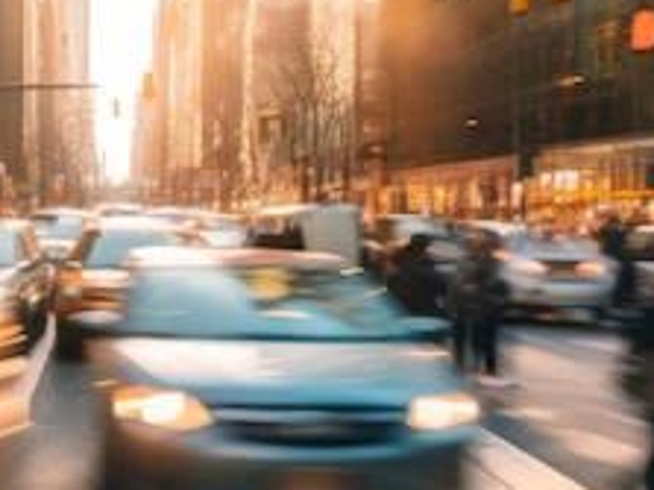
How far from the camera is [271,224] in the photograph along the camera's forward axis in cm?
2543

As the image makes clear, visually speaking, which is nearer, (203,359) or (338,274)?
(203,359)

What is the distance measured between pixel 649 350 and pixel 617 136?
42.4 meters

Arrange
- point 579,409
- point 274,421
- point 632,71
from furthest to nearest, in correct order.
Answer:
point 632,71
point 579,409
point 274,421

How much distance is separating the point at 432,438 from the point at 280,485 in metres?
0.80

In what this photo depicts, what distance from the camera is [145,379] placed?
19.7 ft

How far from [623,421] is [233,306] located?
5152 mm

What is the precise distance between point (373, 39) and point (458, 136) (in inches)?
551

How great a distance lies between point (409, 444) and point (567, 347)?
1197 centimetres

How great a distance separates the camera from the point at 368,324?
706 cm

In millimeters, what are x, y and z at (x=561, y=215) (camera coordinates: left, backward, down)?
(-9612, -53888, -1201)

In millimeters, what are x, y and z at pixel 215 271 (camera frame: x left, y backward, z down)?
(695, -7714, 165)

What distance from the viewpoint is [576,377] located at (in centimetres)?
1432

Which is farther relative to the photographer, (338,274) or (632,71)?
(632,71)

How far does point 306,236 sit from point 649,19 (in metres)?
7.28

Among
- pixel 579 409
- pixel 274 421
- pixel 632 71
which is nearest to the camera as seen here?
pixel 274 421

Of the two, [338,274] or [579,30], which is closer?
[338,274]

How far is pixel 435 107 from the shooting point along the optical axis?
228 ft

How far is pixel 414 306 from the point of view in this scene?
14.0 metres

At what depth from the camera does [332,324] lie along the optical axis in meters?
6.99

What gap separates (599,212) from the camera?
4884 centimetres

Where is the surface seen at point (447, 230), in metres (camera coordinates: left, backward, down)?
(-2.31, -25.14, -0.28)

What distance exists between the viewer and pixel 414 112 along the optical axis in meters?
73.0
